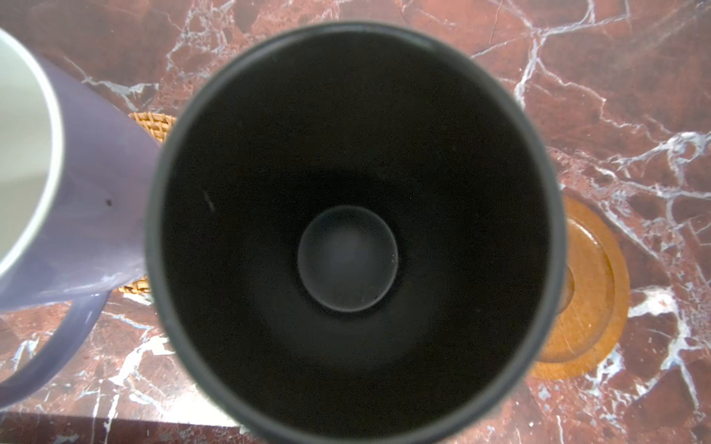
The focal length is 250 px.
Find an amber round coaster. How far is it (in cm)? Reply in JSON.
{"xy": [588, 324], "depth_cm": 16.0}
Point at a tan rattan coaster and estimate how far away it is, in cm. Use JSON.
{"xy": [156, 124], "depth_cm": 16.4}
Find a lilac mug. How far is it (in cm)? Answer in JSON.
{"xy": [77, 156], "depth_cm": 7.5}
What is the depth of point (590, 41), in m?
0.19
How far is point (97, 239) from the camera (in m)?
0.09
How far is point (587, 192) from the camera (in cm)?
17.9
